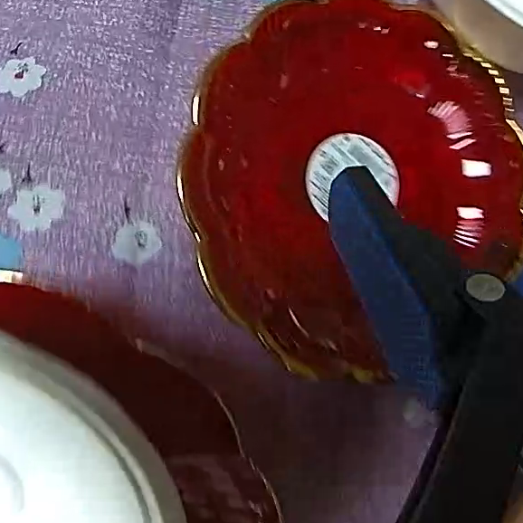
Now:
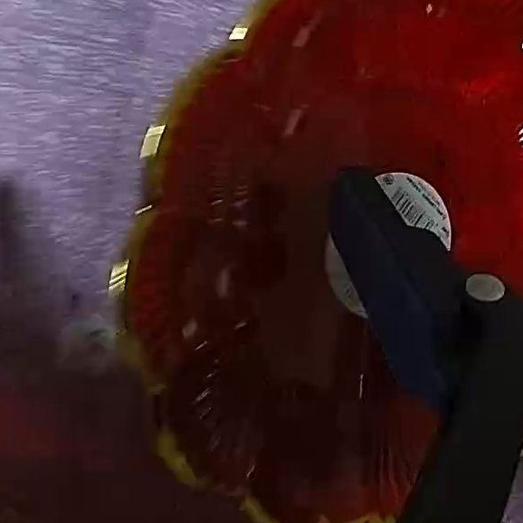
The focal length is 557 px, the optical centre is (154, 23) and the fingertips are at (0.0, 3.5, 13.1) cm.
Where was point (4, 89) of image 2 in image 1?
[82, 79]
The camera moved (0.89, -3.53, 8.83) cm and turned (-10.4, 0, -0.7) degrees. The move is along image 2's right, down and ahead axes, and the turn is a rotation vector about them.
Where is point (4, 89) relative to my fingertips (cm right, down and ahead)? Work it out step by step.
In image 1: (82, 79)
Lens distortion: small
Corrected for the turn = (82, 79) rotated by (10.4, 0, 0.7) degrees = (82, -23)
Parallax in y = -23 - 89 = -112 px
Pixels from centre = -23 - 23 = -46 px
Depth = (focal length · move down - pixels from centre · move ahead) / parallax = (557 · (-3.53) - (-46) · 8.83) / (-112) = (-1966.21 - (-406.18)) / (-112) = -1560.03 / (-112) = 13.9 cm
Right of the camera ≈ -3.9 cm
Down from the camera ≈ 1.7 cm
From the fingertips = (right, down, depth) - fingertips = (-3.9, 1.7, 13.9) - (0.0, 3.5, 13.1) = (-3.9, -1.8, 0.8) cm
Is that point where the fingertips would close? maybe
